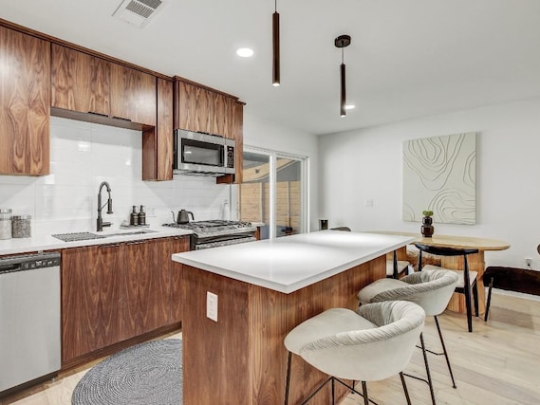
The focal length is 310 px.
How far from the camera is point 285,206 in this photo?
5.28m

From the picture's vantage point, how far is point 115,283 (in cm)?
239

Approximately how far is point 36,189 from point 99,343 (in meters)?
1.35

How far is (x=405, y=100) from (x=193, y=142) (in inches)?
100.0

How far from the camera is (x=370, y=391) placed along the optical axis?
79.3 inches

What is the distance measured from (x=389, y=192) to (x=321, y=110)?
1742mm

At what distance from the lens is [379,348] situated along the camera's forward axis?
1.06m

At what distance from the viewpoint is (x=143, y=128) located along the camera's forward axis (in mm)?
3074

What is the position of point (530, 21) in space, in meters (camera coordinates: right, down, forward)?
(1.75, -1.22, 2.11)

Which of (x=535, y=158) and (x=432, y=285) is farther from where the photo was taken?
(x=535, y=158)

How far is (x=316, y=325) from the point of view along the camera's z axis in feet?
4.57

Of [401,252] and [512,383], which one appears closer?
[512,383]

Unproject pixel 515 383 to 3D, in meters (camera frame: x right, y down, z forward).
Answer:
(1.65, 1.22, 2.11)

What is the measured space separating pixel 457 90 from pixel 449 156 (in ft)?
3.54

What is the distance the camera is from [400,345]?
3.62 feet

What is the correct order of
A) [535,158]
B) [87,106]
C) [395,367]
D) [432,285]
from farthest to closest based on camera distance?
[535,158]
[87,106]
[432,285]
[395,367]

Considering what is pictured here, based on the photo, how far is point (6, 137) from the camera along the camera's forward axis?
2.11 metres

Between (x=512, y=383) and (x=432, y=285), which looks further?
(x=512, y=383)

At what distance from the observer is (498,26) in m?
2.17

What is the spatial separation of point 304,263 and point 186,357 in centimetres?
81

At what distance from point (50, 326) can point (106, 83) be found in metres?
1.92

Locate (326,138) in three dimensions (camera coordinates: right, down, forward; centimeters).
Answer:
(103, -115, 564)

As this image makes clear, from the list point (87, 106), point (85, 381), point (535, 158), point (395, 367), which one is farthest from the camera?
point (535, 158)
